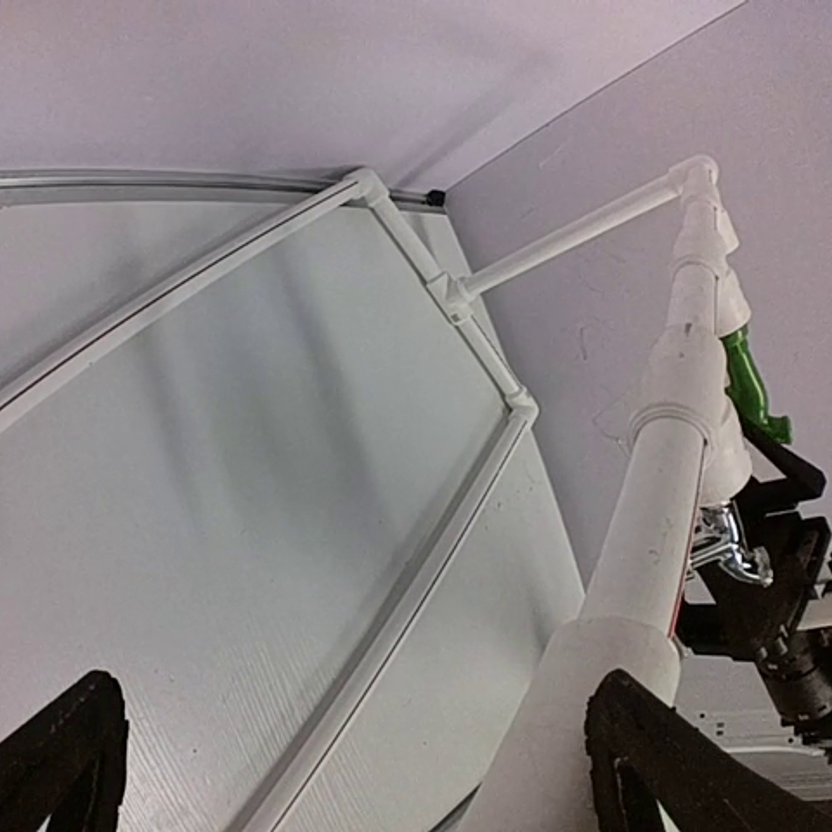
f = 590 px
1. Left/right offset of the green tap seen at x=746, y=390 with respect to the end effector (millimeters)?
Taken left-right from the claw, the green tap seen at x=746, y=390 is located 226 mm right.
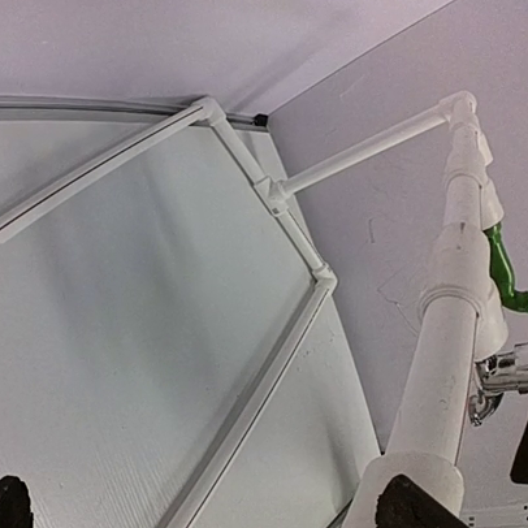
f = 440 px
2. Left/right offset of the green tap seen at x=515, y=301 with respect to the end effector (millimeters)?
Taken left-right from the claw, the green tap seen at x=515, y=301 is located 246 mm right.
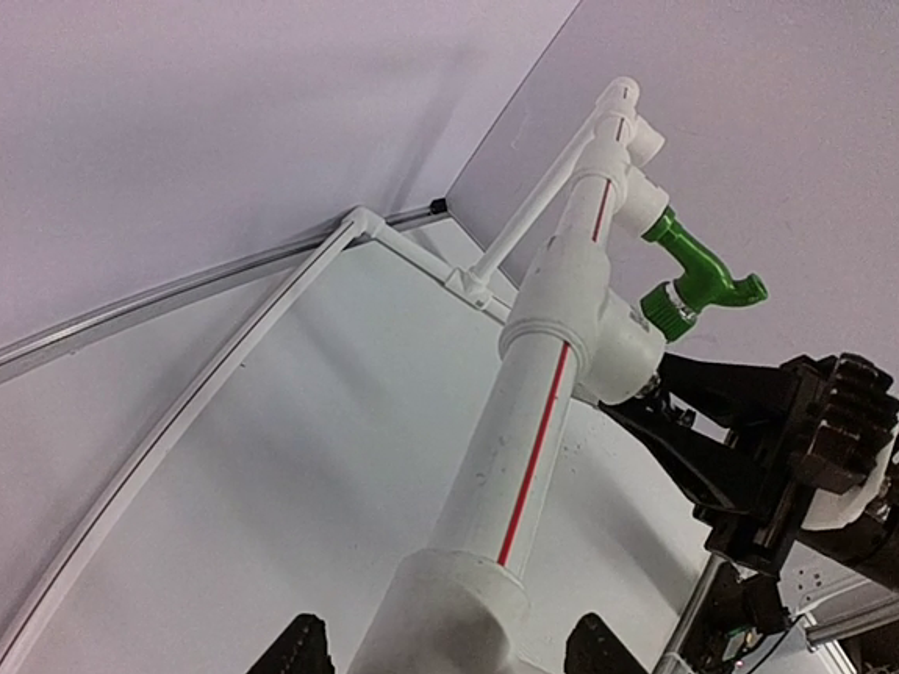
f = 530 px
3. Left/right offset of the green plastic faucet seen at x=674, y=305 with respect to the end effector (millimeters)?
Taken left-right from the claw, the green plastic faucet seen at x=674, y=305 is located 145 mm right.
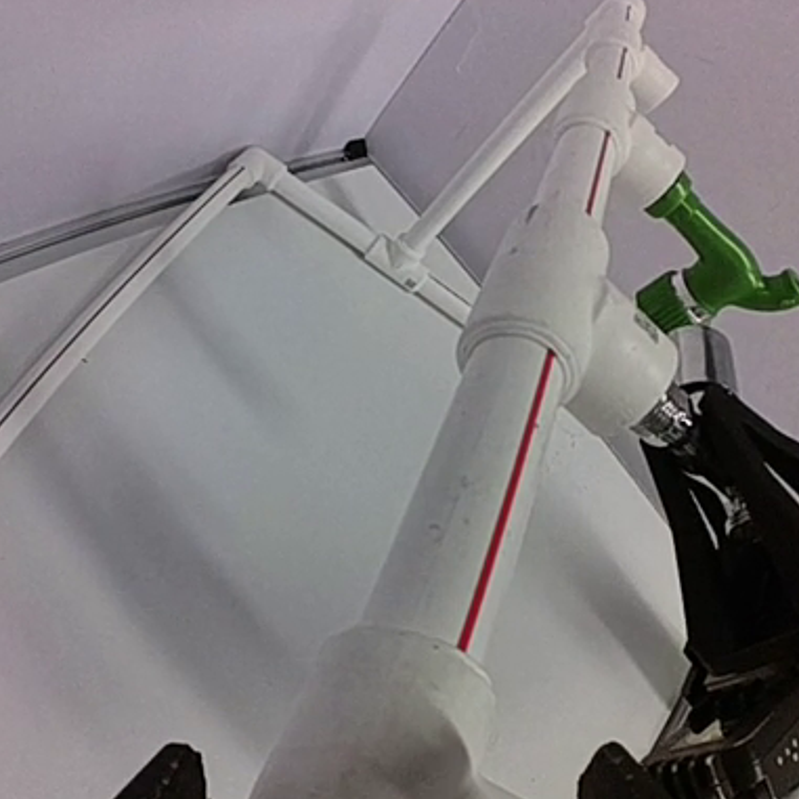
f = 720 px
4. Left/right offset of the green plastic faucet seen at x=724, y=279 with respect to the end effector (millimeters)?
Taken left-right from the claw, the green plastic faucet seen at x=724, y=279 is located 153 mm right.
